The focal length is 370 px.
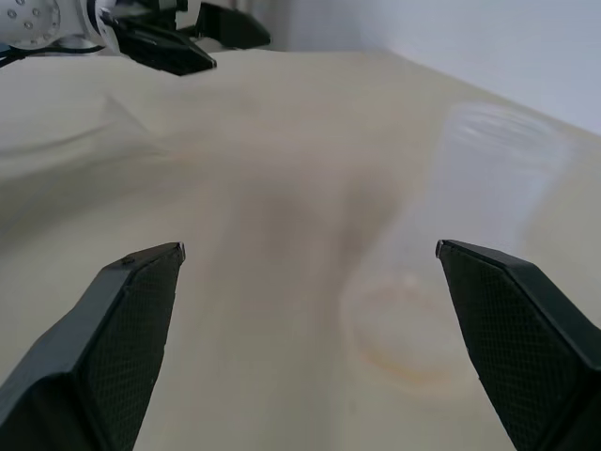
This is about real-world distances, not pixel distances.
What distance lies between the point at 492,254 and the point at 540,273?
1.2 centimetres

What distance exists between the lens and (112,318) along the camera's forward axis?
2.45 inches

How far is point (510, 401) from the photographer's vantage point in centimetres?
6.9

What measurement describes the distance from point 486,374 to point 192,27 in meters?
0.32

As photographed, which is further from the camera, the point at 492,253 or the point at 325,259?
the point at 325,259

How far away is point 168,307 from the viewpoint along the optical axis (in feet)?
0.30

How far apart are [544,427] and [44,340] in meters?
0.08

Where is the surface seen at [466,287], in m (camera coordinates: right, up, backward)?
(0.041, -0.015, -0.088)

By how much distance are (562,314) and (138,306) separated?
0.08 metres

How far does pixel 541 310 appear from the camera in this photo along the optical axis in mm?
63

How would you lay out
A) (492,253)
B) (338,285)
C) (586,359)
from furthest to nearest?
(338,285) > (492,253) > (586,359)

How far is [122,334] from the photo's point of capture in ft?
0.21

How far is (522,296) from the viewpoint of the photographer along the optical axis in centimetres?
6.7

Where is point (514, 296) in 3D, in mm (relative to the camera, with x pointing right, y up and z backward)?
(41, -13, -69)

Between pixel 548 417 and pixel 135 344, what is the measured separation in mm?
74

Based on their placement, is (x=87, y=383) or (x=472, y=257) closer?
(x=87, y=383)

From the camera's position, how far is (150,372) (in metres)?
0.08

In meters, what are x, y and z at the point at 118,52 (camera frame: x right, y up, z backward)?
(-0.137, 0.134, -0.283)

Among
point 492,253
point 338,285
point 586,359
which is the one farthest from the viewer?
point 338,285

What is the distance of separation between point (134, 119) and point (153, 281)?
0.41 meters

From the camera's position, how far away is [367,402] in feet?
0.59

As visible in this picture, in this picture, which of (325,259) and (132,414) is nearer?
(132,414)

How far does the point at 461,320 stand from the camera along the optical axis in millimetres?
90
